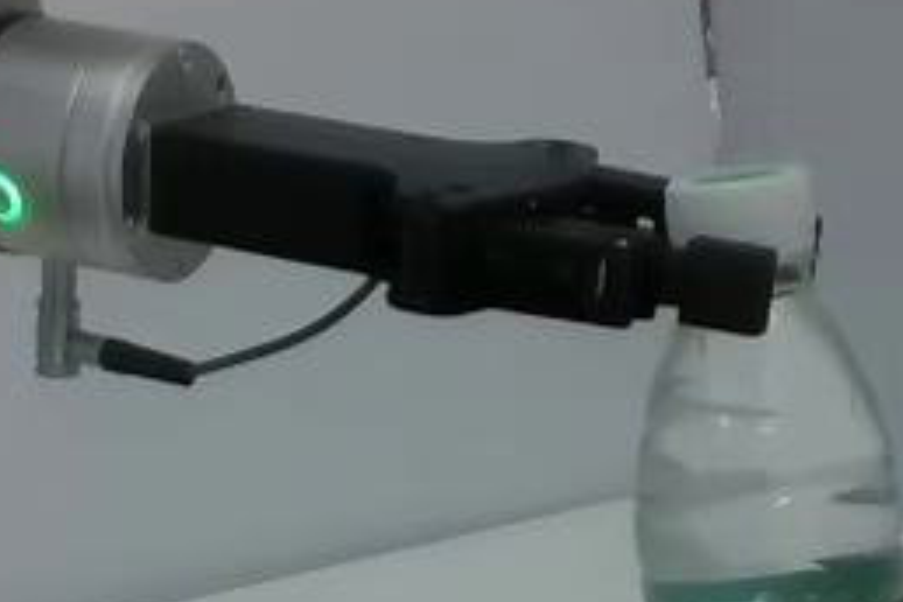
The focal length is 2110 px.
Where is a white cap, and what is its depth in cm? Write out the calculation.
Location: (761, 201)
Edges: (666, 213), (817, 213)
Apparent size = 817 - 666 = 151 px
Real size: about 3.2 cm
Depth = focal length * real size / apparent size = 2110 * 3.2 / 151 = 44.7 cm
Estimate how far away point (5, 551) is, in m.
0.885
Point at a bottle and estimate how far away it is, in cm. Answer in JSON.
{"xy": [768, 463], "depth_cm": 46.1}
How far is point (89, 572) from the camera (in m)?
0.901
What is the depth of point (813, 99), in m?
0.891
